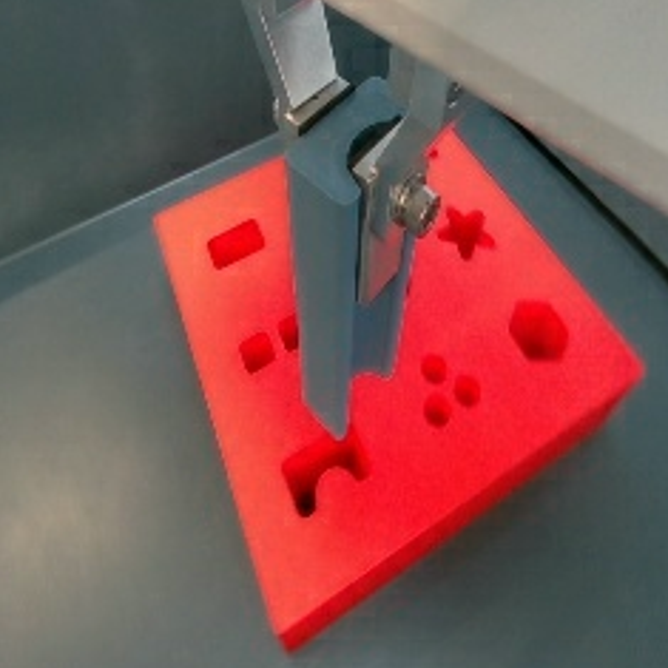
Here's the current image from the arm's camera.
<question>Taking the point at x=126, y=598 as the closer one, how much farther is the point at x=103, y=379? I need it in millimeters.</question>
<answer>It's 64 millimeters farther away.</answer>
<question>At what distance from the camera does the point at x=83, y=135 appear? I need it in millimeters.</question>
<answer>Approximately 351 millimeters.</answer>
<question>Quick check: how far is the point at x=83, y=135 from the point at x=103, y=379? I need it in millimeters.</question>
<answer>Straight line: 156 millimeters.</answer>
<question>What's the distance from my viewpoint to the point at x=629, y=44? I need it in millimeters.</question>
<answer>59 millimeters, roughly.</answer>
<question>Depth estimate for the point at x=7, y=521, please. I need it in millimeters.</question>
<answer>It's 263 millimeters away.</answer>
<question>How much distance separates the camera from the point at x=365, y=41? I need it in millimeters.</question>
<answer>Maybe 430 millimeters.</answer>
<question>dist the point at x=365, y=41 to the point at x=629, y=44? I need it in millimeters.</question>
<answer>They're about 414 millimeters apart.</answer>
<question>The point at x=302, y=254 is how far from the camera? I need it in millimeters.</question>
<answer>139 millimeters or so.</answer>
